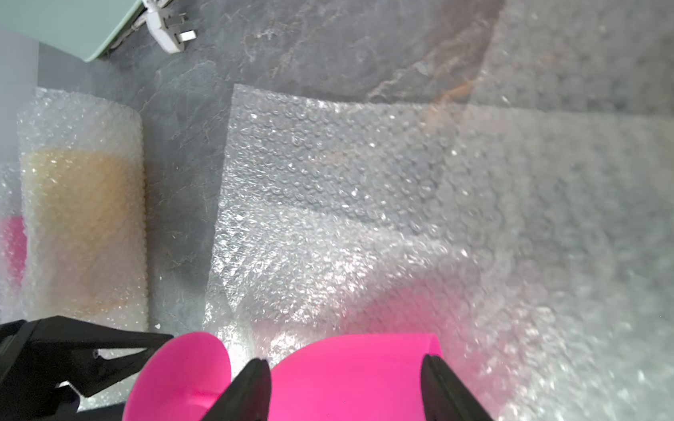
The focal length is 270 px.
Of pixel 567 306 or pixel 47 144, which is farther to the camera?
pixel 47 144

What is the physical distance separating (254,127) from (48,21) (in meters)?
0.29

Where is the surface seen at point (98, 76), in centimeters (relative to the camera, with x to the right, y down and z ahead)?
(-34.9, -18.3, 41.0)

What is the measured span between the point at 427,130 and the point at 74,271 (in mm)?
358

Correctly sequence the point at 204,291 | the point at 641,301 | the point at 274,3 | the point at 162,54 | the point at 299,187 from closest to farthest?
the point at 641,301
the point at 299,187
the point at 274,3
the point at 204,291
the point at 162,54

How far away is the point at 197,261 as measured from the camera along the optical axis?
0.28 meters

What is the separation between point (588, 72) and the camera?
0.416 feet

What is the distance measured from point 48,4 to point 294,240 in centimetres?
36.2

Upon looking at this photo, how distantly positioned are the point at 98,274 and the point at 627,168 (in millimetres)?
427

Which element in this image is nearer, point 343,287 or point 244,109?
point 343,287

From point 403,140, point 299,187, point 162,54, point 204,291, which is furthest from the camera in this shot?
point 162,54

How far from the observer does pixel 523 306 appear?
135 mm

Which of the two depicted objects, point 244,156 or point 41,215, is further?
point 41,215

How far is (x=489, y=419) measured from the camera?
63 mm

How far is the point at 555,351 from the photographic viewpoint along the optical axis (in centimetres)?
12.8

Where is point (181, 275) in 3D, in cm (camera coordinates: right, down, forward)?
(-16.9, 6.6, 29.5)

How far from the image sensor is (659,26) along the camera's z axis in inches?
4.55

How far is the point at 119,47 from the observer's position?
378mm

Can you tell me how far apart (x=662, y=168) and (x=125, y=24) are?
0.49 metres

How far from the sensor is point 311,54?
0.21m

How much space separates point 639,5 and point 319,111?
17.4cm

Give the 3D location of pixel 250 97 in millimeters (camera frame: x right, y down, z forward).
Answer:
(-77, -94, 245)

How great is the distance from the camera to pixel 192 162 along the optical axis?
28.8cm
